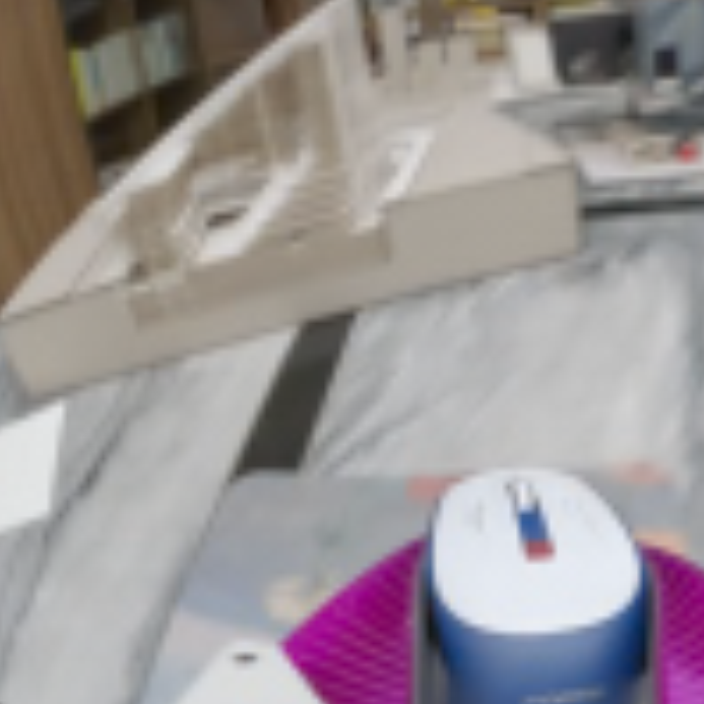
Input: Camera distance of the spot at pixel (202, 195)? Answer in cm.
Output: 57.9 cm, roughly.
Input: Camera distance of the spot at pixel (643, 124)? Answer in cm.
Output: 66.1 cm, roughly.
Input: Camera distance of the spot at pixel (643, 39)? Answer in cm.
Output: 60.0 cm, roughly.
